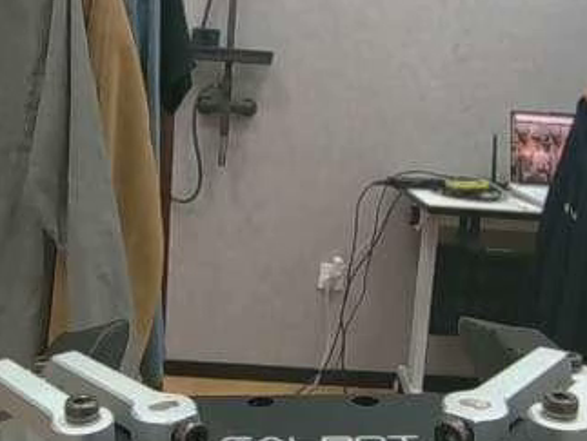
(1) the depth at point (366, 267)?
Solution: 2.46 m
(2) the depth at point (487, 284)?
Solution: 2.27 m
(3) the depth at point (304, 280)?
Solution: 2.49 m
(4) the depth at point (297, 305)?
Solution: 2.50 m
